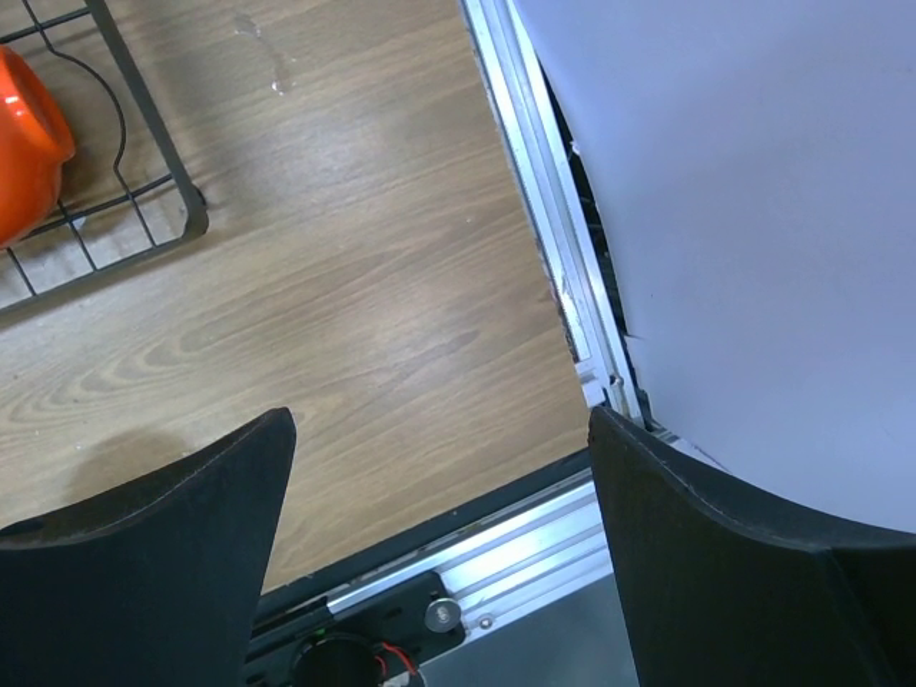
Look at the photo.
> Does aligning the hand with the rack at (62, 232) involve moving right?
No.
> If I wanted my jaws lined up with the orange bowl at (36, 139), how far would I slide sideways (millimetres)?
Roughly 188 mm left.
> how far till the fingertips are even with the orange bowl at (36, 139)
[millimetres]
About 158 mm, forward only.
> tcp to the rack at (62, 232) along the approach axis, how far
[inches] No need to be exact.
Estimated 7 in.
